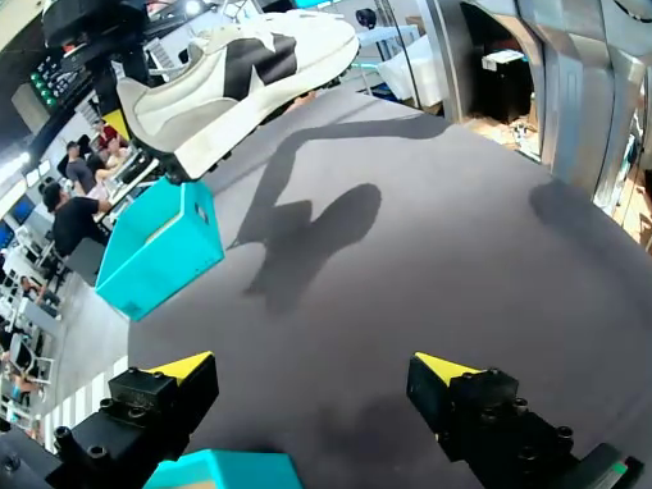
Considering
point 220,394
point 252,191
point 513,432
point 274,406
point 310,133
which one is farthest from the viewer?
point 310,133

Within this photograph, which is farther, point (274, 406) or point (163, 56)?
point (163, 56)

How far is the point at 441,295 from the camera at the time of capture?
1.110ft

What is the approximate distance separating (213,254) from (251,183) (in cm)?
27.2

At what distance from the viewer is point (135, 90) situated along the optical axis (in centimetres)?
15.7

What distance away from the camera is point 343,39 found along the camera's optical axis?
0.237 metres

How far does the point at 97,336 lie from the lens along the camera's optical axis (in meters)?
1.886

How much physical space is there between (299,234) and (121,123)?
1.239 feet

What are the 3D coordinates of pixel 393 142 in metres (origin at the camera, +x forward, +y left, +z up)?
(0.609, -0.165, 0.246)

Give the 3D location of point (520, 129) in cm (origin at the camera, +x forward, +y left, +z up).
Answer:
(153.2, -148.5, 88.3)

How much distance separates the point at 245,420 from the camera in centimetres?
30.9

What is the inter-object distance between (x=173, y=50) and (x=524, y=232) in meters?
7.054

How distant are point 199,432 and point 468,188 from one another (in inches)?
24.11

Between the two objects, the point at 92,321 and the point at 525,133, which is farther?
the point at 92,321

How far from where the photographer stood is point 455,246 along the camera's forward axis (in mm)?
378

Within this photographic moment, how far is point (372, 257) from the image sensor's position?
421mm

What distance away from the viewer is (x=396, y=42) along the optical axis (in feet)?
7.603

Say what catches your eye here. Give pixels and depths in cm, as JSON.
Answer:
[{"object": "shoe", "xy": [240, 71], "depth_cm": 19.3}]
